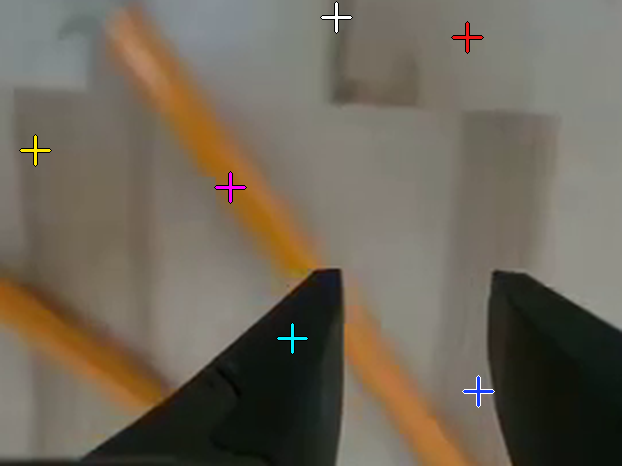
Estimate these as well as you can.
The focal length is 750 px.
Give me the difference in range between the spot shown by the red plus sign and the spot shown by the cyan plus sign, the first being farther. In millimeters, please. Estimated 52 mm.
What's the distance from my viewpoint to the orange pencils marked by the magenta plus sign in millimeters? It's 140 mm away.
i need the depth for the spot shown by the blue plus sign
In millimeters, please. Maybe 154 mm.
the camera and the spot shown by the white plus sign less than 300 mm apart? Yes
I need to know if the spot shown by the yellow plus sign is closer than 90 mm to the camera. No
